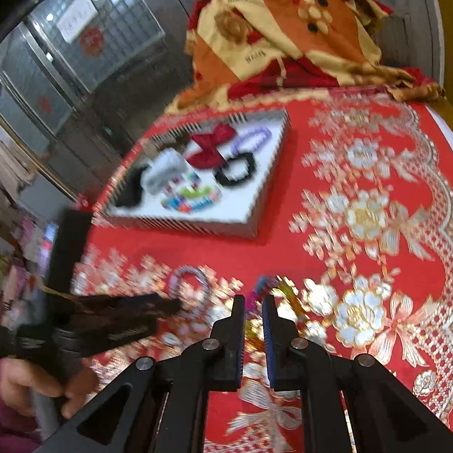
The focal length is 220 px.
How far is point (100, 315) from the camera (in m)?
0.120
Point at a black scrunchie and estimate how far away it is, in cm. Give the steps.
Position in the image: (223, 179)
Endpoints: (216, 180), (255, 162)
Span in pixels = √((255 - 216)² + (180 - 162)²) = 43 px
True span ≈ 6.1 cm
Distance = focal length × true span / span in pixels = 220 × 6.1 / 43 = 31.2 cm
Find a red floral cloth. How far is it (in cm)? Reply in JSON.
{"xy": [364, 227], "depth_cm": 20.7}
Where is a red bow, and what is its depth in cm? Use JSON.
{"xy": [207, 158], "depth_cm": 32.6}
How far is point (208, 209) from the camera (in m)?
0.288
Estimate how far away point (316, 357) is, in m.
0.070
